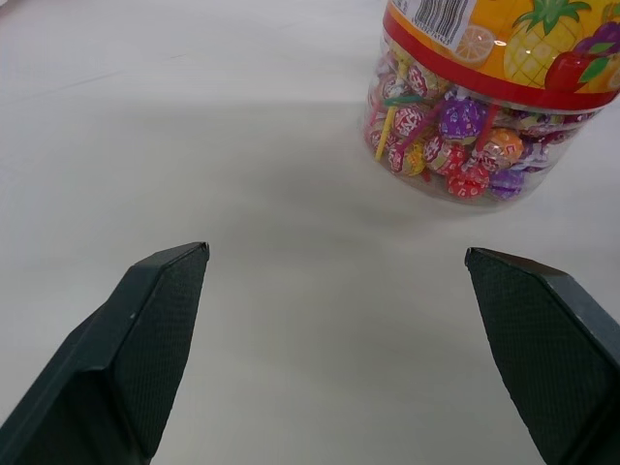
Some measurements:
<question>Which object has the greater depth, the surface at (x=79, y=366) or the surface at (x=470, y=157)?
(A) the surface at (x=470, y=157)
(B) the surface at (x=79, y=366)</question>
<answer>A</answer>
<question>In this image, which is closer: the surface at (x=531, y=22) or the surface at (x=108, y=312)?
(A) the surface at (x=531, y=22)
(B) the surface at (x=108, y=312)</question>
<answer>B</answer>
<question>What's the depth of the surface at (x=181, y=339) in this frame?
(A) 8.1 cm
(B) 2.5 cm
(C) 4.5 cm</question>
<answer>A</answer>
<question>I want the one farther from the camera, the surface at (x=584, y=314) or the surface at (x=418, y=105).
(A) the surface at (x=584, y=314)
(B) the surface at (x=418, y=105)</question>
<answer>B</answer>
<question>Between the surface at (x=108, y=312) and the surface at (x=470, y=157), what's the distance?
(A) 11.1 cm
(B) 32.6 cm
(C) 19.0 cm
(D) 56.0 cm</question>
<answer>C</answer>
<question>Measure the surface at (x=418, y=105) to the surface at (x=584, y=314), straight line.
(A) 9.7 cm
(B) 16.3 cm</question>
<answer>B</answer>
